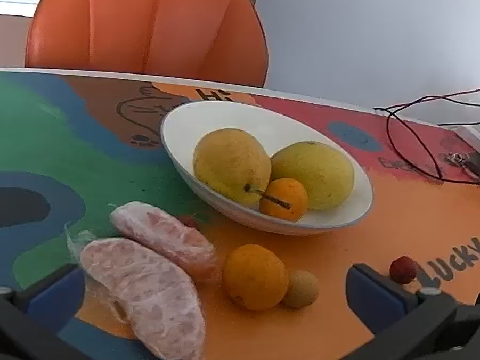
distance from the pear located at column 228, row 160 to the orange located at column 255, row 278: 0.093 meters
the pear located at column 228, row 160 span across: 0.062 meters
nearer of the white bowl located at column 190, row 122 and the pear located at column 228, row 160: the pear
